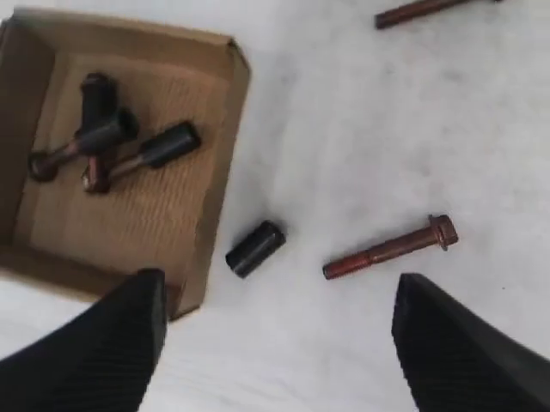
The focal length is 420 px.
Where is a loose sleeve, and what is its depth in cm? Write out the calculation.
Location: (255, 247)
Opposite edges: (231, 270), (279, 226)
Size in pixels = √((279 − 231)² + (270 − 226)²) = 65 px
Actual size ≈ 3.8 cm
Distance from the camera = focal length × actual size ÷ size in pixels = 420 × 3.8 ÷ 65 = 24.6 cm
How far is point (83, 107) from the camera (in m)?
0.272
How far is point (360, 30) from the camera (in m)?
0.262
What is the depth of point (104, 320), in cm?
8.7
